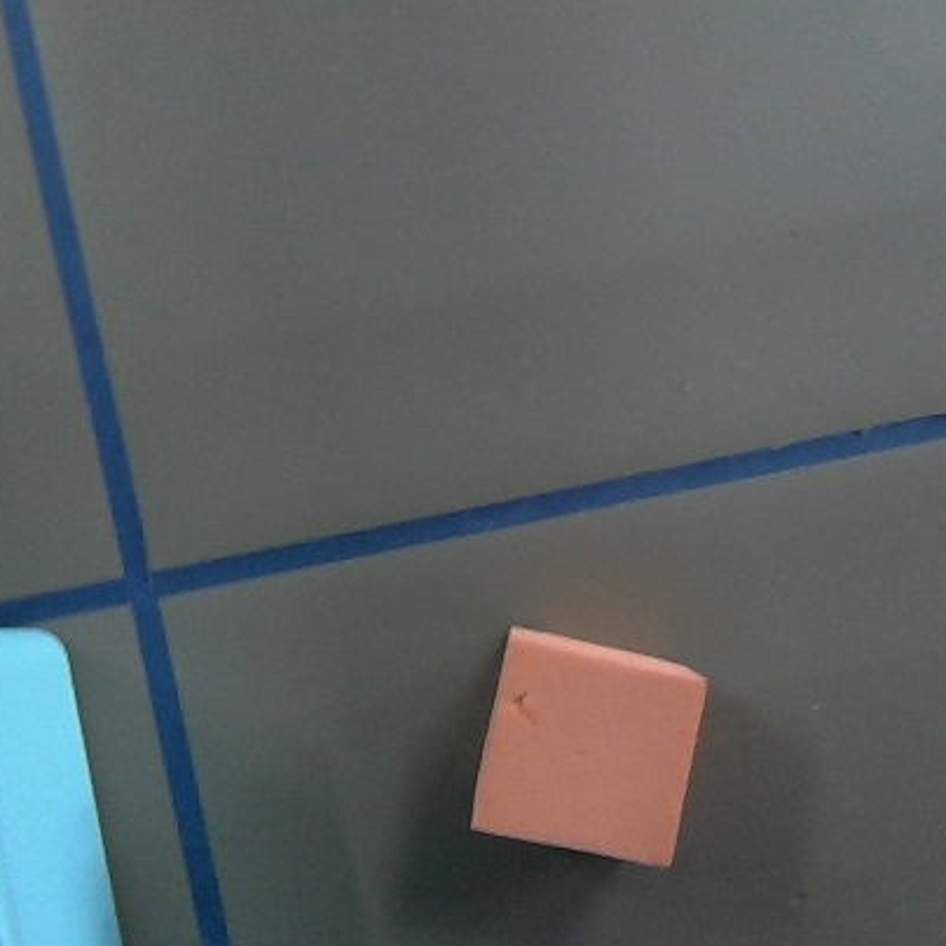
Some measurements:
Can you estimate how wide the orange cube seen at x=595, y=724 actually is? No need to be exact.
6 cm, roughly.
